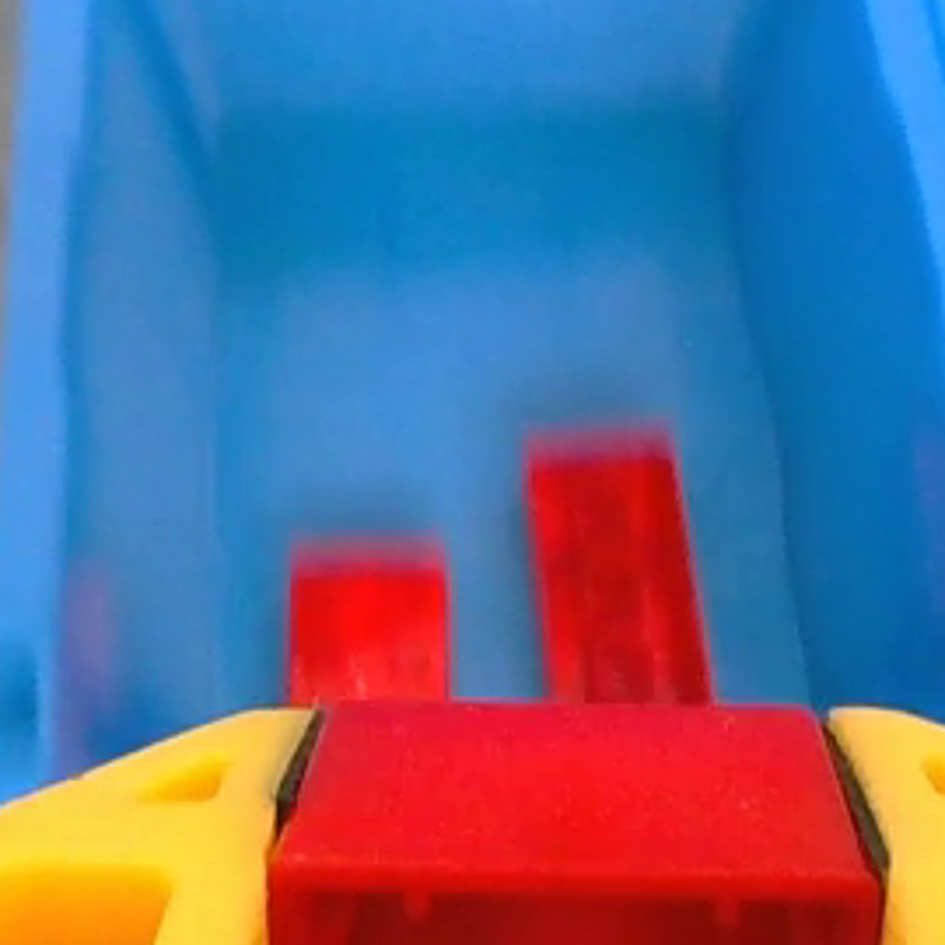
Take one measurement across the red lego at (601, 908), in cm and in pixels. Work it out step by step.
Physical size ≈ 2.9 cm
Edge pixels: (271, 908), (883, 908)
Apparent size = 883 − 271 = 612 px
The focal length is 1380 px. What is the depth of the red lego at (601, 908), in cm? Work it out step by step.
Depth = focal length × physical size / apparent size = 1380 × 2.9 / 612 = 6.5 cm
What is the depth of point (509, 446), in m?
0.312
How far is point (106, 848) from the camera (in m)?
0.070
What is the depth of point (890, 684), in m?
0.243
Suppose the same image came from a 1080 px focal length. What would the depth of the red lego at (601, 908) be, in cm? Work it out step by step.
Depth = focal length × physical size / apparent size = 1080 × 2.9 / 612 = 5.1 cm
